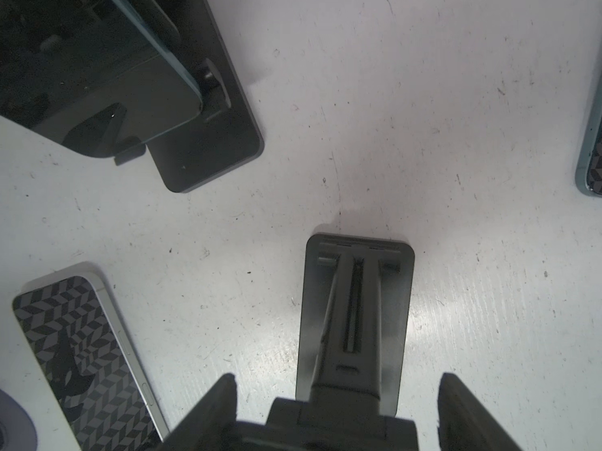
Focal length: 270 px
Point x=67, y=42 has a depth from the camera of 11.1 cm.
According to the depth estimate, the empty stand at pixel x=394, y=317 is 17.0 cm from the camera.
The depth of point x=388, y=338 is 17.2 cm.
